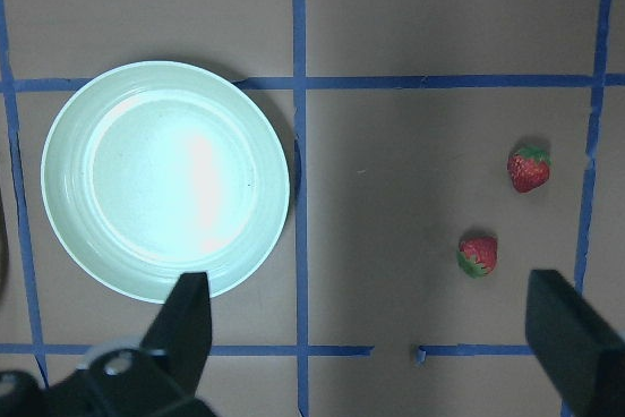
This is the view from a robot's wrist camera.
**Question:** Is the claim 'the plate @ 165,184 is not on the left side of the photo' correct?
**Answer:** no

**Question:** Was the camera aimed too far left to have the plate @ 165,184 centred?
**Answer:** no

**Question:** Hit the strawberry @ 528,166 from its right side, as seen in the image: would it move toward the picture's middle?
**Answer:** yes

